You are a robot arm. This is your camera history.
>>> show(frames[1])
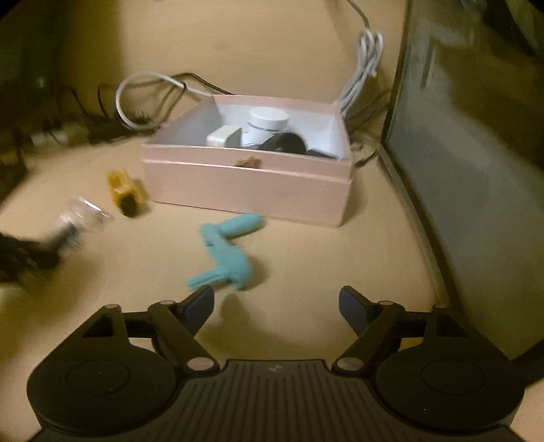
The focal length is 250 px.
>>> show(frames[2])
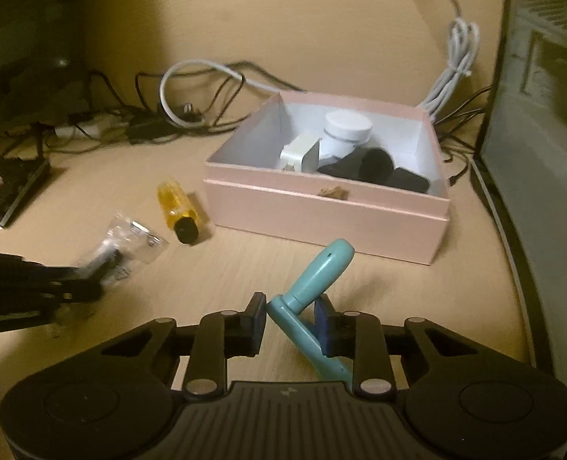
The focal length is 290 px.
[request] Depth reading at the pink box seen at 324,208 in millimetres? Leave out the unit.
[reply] 225
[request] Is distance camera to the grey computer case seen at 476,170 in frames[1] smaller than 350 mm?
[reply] Yes.
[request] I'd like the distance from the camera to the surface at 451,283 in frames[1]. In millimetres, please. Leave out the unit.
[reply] 166
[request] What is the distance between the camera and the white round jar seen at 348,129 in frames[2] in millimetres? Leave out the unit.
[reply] 302
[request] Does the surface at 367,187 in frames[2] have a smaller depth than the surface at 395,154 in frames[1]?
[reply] Yes.
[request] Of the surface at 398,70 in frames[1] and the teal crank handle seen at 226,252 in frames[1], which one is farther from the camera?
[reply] surface at 398,70 in frames[1]
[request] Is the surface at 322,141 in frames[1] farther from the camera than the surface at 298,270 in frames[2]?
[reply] Yes.
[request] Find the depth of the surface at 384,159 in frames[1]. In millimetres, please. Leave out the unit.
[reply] 330
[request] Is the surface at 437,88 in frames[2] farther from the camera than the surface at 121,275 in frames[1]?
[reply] Yes.
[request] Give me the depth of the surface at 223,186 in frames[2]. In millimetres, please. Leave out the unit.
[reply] 241
